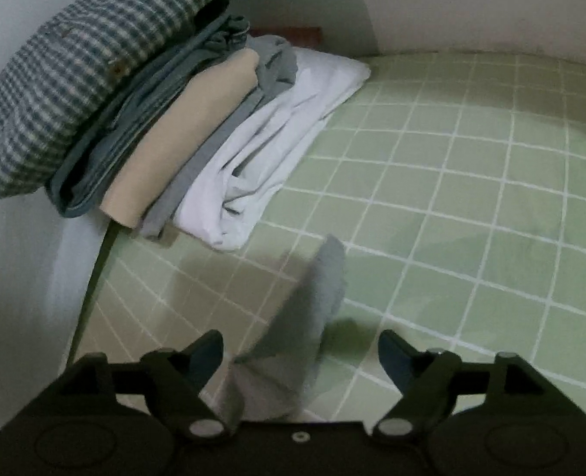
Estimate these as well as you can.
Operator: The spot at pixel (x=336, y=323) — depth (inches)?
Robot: 7.7
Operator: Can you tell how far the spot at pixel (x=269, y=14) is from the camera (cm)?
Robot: 33.5
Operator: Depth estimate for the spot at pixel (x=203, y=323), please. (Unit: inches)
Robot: 10.3
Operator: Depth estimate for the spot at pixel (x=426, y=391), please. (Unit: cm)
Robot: 6.5
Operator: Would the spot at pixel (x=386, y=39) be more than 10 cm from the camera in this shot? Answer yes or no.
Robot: yes
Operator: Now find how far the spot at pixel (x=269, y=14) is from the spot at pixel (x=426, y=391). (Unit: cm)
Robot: 42.1
